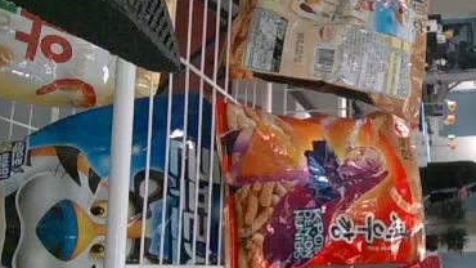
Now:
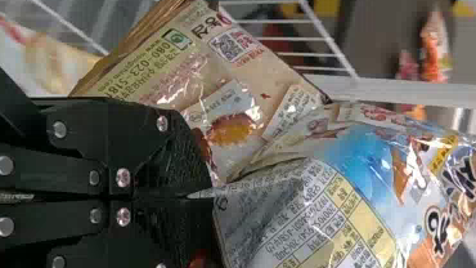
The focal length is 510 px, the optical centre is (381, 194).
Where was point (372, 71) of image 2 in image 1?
out of view
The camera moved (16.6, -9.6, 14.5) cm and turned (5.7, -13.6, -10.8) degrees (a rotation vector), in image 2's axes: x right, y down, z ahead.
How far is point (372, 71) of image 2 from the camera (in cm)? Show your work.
Same point in image 1: out of view, so can't triangulate
Depth by eye ≈ 116.5 cm
